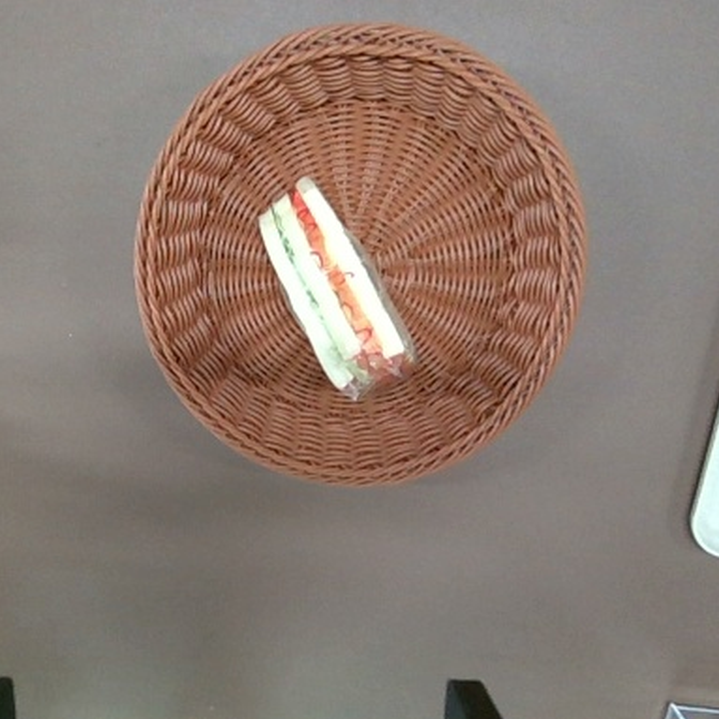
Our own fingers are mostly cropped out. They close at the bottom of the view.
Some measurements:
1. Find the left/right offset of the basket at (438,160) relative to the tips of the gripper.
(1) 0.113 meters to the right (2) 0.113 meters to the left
1
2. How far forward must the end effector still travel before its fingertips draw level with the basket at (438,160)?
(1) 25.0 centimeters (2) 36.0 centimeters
2
